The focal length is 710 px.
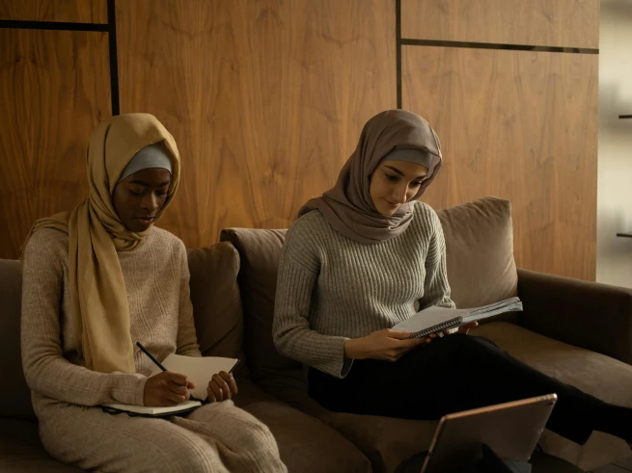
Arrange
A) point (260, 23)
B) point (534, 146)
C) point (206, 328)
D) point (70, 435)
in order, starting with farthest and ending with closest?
point (534, 146), point (260, 23), point (206, 328), point (70, 435)

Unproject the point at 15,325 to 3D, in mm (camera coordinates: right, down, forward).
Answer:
(-816, 241, 1920)

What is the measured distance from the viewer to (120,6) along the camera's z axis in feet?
7.81

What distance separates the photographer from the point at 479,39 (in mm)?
3137

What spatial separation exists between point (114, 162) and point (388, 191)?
0.78m

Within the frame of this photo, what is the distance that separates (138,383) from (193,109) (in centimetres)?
121

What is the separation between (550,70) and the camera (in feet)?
10.9

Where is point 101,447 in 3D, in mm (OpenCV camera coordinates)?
(-465, 459, 1537)

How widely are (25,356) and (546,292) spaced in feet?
6.05

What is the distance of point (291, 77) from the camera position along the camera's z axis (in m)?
2.71

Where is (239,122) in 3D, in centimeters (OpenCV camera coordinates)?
(-28, -42, 262)

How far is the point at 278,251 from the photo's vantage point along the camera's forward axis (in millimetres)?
2350

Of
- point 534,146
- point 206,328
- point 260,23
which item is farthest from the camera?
point 534,146

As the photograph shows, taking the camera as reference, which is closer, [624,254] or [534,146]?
[534,146]

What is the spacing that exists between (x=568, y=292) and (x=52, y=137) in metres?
1.88

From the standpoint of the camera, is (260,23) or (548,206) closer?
(260,23)

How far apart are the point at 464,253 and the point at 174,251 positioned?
1.15 m

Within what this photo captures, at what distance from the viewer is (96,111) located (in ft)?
7.80

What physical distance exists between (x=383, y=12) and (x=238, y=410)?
1826mm

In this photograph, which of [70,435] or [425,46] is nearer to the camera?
[70,435]

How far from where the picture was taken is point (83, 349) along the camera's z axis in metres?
1.73

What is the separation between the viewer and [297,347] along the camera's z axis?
1990 mm

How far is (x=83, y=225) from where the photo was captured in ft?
5.87
